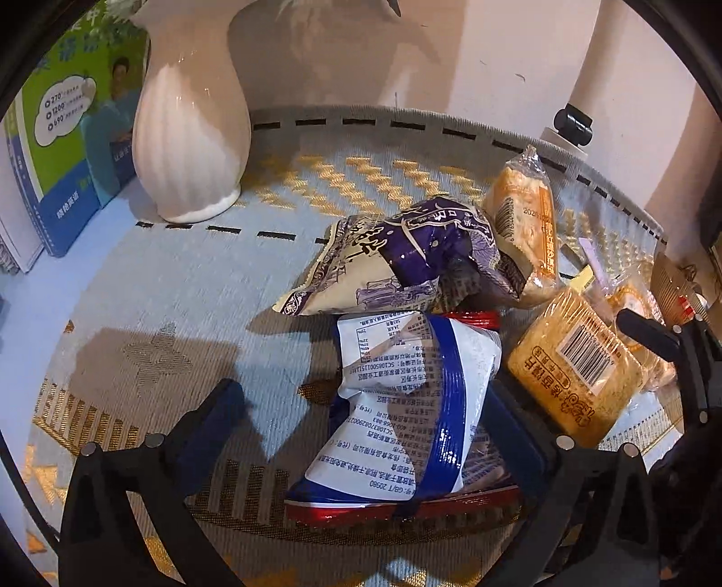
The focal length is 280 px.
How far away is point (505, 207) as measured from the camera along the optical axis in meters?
0.127

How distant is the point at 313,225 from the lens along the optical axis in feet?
0.628

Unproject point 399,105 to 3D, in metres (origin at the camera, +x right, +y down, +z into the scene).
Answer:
(0.040, -0.187, 0.214)

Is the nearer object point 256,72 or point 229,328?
point 229,328

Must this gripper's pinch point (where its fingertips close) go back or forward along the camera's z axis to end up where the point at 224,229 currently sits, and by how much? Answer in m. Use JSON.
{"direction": "forward", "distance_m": 0.044}

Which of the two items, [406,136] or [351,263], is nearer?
[351,263]

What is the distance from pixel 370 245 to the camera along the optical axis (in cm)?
10.7

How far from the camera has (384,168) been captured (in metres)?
0.209

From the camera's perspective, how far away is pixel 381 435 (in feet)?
0.253

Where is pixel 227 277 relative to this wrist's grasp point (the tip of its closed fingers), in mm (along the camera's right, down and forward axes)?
(-76, -49, 19)

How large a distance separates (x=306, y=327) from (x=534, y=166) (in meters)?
0.162

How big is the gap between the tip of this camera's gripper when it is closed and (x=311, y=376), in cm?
2.2

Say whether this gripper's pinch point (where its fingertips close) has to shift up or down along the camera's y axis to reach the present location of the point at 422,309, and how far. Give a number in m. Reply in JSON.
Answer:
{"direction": "up", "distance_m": 0.032}

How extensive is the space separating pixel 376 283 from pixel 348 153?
0.517 ft

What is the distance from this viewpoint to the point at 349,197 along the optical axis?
21.2 cm

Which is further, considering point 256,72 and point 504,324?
point 256,72

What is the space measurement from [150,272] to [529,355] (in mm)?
218

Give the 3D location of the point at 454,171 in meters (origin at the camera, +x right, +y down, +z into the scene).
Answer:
(0.080, -0.108, 0.201)

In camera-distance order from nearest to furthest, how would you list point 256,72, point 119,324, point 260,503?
1. point 260,503
2. point 119,324
3. point 256,72

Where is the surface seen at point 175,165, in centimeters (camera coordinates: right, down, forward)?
(-11.2, -8.4, 12.9)

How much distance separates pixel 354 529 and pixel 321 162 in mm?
246

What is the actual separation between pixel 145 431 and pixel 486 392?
0.144m

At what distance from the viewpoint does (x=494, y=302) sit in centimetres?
12.5

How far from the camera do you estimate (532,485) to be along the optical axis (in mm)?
53

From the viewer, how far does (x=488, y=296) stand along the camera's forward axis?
11.9 centimetres

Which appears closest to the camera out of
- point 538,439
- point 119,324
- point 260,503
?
point 538,439

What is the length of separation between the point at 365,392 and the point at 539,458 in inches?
2.36
